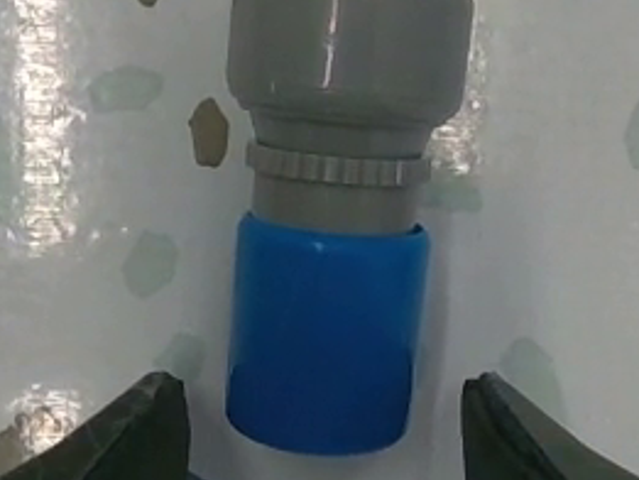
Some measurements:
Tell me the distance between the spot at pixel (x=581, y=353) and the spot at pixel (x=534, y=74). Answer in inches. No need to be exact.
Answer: ~2 inches
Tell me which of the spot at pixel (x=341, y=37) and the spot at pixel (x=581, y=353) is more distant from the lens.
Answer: the spot at pixel (x=581, y=353)
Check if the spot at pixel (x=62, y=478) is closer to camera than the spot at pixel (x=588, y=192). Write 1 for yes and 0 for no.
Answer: 1
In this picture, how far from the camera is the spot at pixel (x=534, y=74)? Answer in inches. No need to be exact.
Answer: ~6 inches
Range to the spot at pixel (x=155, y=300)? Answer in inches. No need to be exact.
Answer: ~6 inches
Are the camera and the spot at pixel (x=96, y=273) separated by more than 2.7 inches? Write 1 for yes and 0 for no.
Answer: 1
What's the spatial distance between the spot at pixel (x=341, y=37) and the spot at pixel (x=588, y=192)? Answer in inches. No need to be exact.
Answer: ~2 inches
